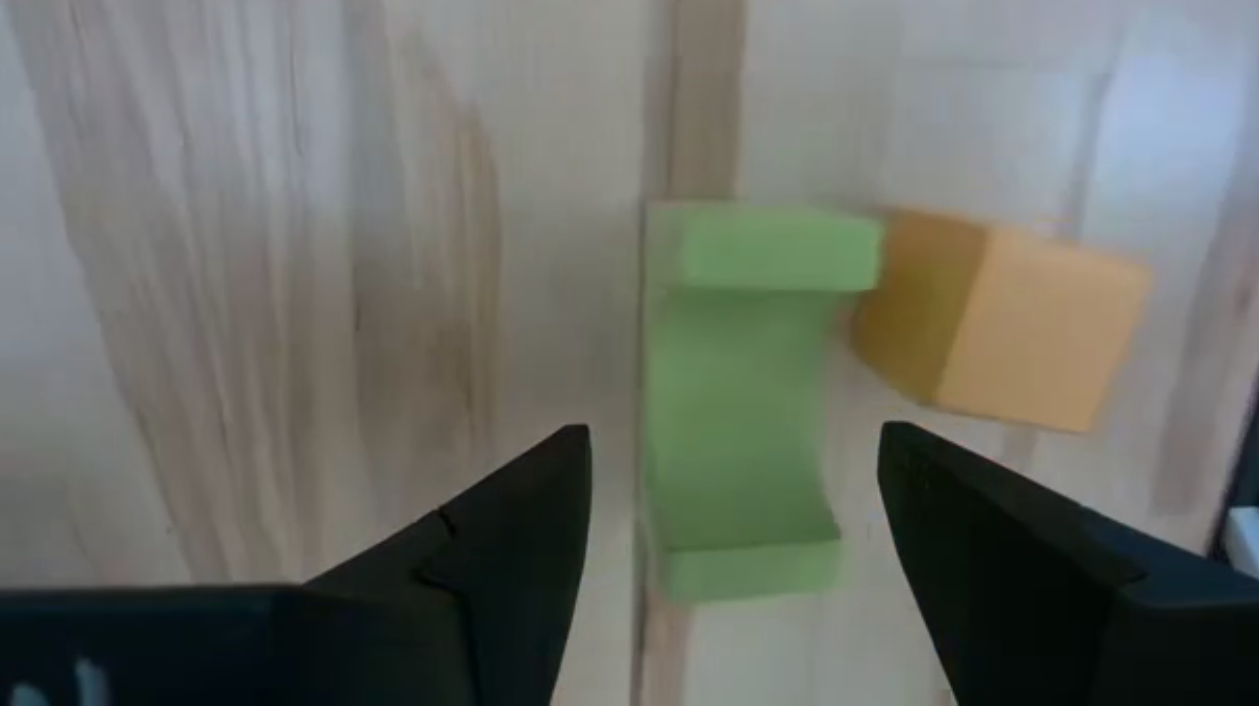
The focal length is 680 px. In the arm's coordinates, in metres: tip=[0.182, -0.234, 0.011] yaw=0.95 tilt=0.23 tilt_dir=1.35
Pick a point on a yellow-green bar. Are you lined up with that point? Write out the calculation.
Yellow-green bar: at (741, 425)
Spot straight below the gripper: (727, 442)
Offset right in the picture ≈ 0.003 m
Offset up in the picture ≈ 0.001 m
Picture right, in the arm's axes = (cos(yaw), sin(yaw)) = (cos(0.95), sin(0.95)) = (0.582, 0.813)
Picture up, in the arm's axes = (-sin(yaw), cos(yaw)) = (-0.813, 0.582)
Move = offset right × picture right + offset up × picture up = 0.003 × (0.582, 0.813) + 0.001 × (-0.813, 0.582) = (0.001, 0.003) m
Target = tip + move = (0.182, -0.234) + (0.001, 0.003) = (0.183, -0.231) m
Length of the move = √(0.001² + 0.003²) = 0.003 m
Lined up (within 0.02 m)? 0.003 < 0.02, so yes
